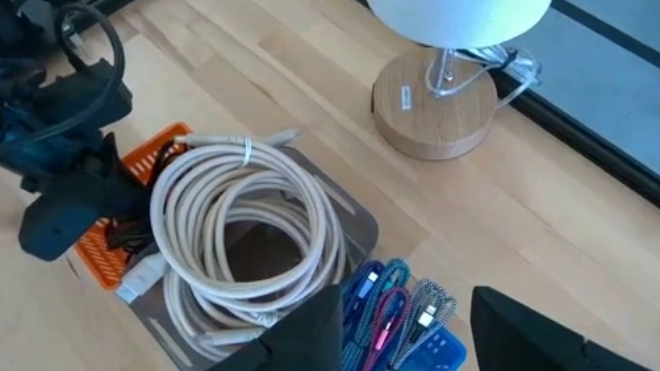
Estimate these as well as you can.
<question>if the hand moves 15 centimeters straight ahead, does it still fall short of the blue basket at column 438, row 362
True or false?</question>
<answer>true</answer>
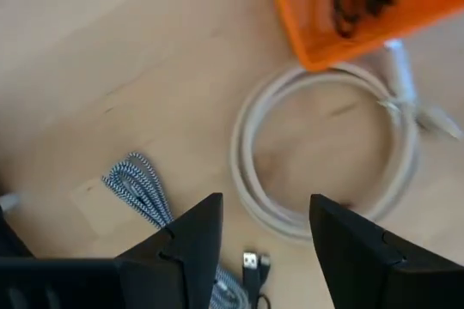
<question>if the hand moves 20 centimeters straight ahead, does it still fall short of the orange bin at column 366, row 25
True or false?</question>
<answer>false</answer>
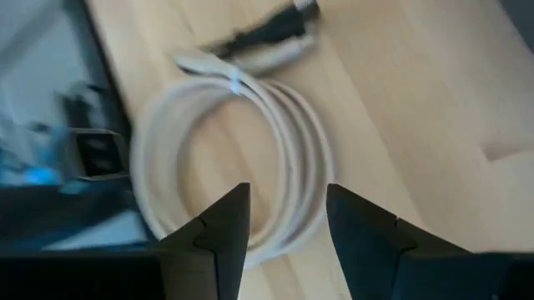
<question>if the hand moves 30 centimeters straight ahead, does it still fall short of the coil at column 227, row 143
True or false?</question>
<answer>false</answer>
